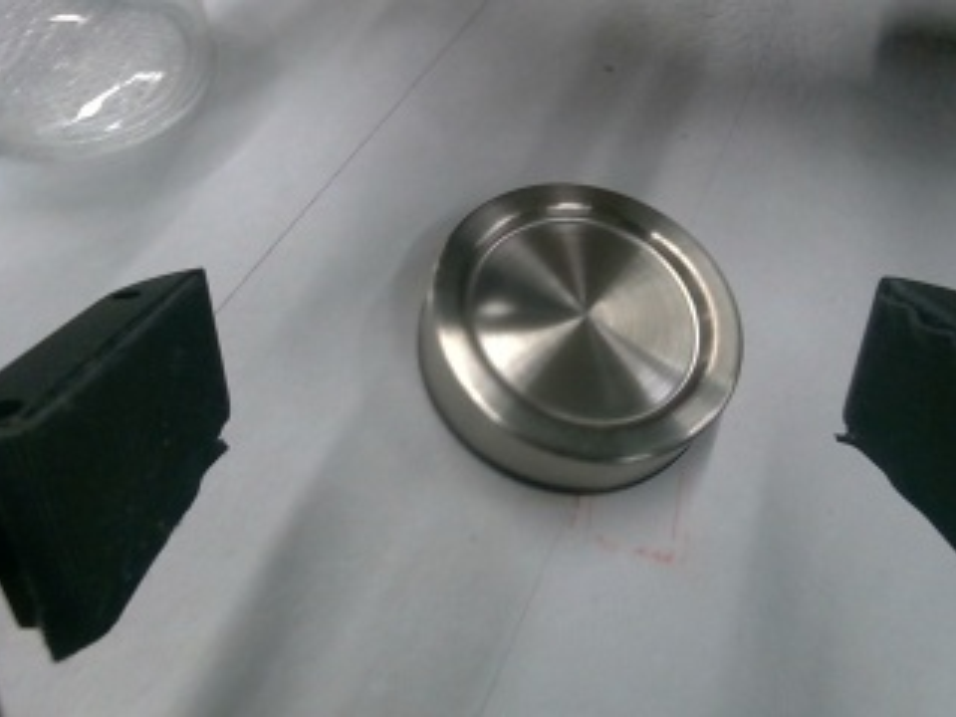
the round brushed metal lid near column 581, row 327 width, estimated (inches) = 2.7
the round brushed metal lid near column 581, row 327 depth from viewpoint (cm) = 14.5
